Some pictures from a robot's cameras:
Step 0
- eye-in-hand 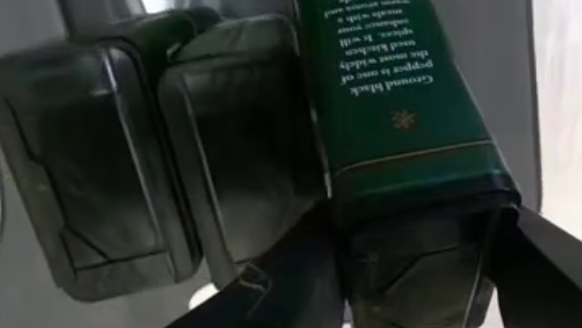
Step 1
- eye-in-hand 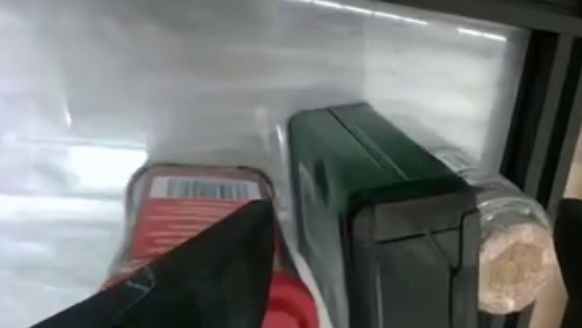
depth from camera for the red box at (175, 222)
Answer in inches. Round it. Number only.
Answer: 6
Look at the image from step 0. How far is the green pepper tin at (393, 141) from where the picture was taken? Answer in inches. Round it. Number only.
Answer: 4
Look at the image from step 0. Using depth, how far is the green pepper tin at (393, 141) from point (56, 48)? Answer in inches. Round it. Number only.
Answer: 3
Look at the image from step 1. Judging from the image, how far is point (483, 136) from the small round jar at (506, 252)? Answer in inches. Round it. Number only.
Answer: 3
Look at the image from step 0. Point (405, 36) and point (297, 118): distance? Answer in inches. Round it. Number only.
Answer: 1
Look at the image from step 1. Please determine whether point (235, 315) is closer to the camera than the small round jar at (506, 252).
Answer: Yes.
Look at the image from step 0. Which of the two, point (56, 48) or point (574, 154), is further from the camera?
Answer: point (574, 154)
